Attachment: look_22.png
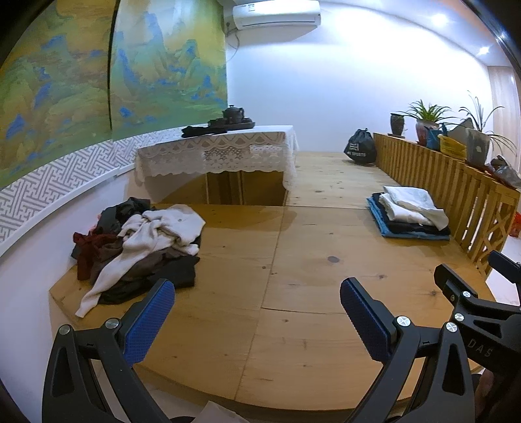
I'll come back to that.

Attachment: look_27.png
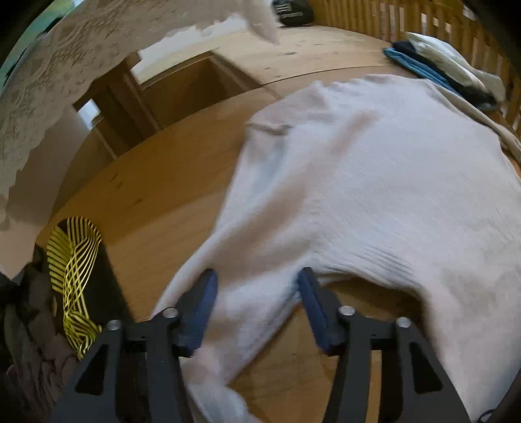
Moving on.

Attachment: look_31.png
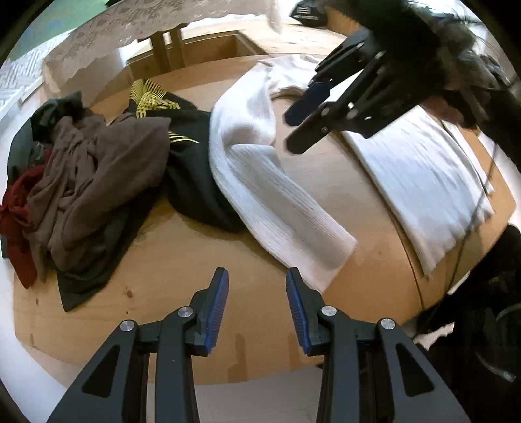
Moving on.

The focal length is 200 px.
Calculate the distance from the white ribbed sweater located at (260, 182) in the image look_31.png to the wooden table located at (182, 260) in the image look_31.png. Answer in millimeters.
Roughly 109 mm.
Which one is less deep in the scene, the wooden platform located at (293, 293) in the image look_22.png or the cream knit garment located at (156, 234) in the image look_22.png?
The wooden platform.
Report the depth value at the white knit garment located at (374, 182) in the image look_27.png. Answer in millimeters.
Roughly 153 mm.
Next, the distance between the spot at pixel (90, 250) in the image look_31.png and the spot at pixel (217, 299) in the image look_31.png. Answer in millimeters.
Roughly 188 mm.
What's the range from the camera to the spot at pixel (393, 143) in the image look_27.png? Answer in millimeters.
Roughly 172 mm.
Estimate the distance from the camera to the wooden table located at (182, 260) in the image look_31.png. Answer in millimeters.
Roughly 186 mm.
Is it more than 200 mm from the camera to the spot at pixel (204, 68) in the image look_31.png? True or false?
True.
